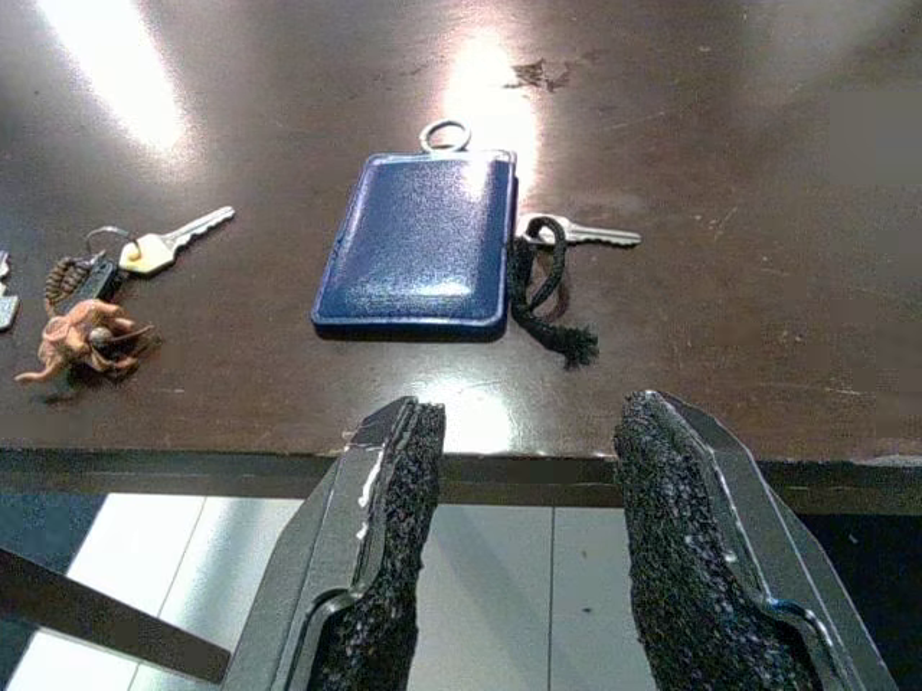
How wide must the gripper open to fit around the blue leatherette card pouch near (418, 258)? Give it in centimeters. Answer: 6.8 cm
